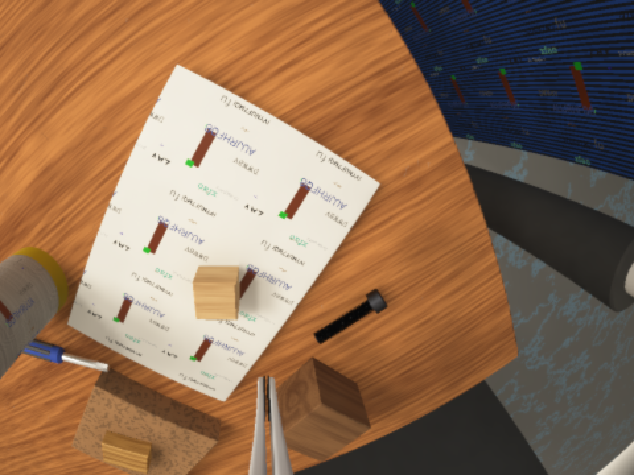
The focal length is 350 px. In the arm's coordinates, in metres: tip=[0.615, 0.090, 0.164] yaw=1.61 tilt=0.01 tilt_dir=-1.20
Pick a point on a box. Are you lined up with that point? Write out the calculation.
Box: at (145, 422)
Going straight down, the gripper lands at: (264, 284)
Error right in the picture ~ -0.092 m
Error up in the picture ~ -0.120 m
Picture right, in the arm's axes = (cos(yaw), sin(yaw)) = (cos(1.61), sin(1.61)) = (-0.039, 0.999)
Picture up, in the arm's axes = (-sin(yaw), cos(yaw)) = (-0.999, -0.039)
Move = error right * picture right + error up * picture up = -0.092 * (-0.039, 0.999) + (-0.120) * (-0.999, -0.039) = (0.123, -0.087) m
Target = tip + move = (0.615, 0.090) + (0.123, -0.087) = (0.738, 0.003) m
Distance to move = sqrt(0.123**2 + (-0.087)**2) = 0.151 m
Lined up (within 0.02 m)? 0.151 >= 0.02, so no
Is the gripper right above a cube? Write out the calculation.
Cube: at (217, 292)
Going straight down, the gripper lands at: (264, 284)
Error right in the picture ~ -0.026 m
Error up in the picture ~ 0.008 m (as if seen from straight overhead; perspective puts the point's pixel below the landing spot)
Picture right, in the arm's axes = (cos(yaw), sin(yaw)) = (cos(1.61), sin(1.61)) = (-0.039, 0.999)
Picture up, in the arm's axes = (-sin(yaw), cos(yaw)) = (-0.999, -0.039)
Move = error right * picture right + error up * picture up = -0.026 * (-0.039, 0.999) + 0.008 * (-0.999, -0.039) = (-0.007, -0.026) m
Target = tip + move = (0.615, 0.090) + (-0.007, -0.026) = (0.608, 0.064) m
Distance to move = sqrt((-0.007)**2 + (-0.026)**2) = 0.027 m
Lined up (within 0.02 m)? 0.027 >= 0.02, so no
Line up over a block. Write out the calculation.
Block: at (127, 451)
Going straight down, the gripper lands at: (264, 284)
Error right in the picture ~ -0.109 m
Error up in the picture ~ -0.144 m
Picture right, in the arm's axes = (cos(yaw), sin(yaw)) = (cos(1.61), sin(1.61)) = (-0.039, 0.999)
Picture up, in the arm's axes = (-sin(yaw), cos(yaw)) = (-0.999, -0.039)
Move = error right * picture right + error up * picture up = -0.109 * (-0.039, 0.999) + (-0.144) * (-0.999, -0.039) = (0.148, -0.103) m
Target = tip + move = (0.615, 0.090) + (0.148, -0.103) = (0.763, -0.013) m
Distance to move = sqrt(0.148**2 + (-0.103)**2) = 0.180 m
Lined up before the move (within 0.02 m)? 0.180 >= 0.02, so no
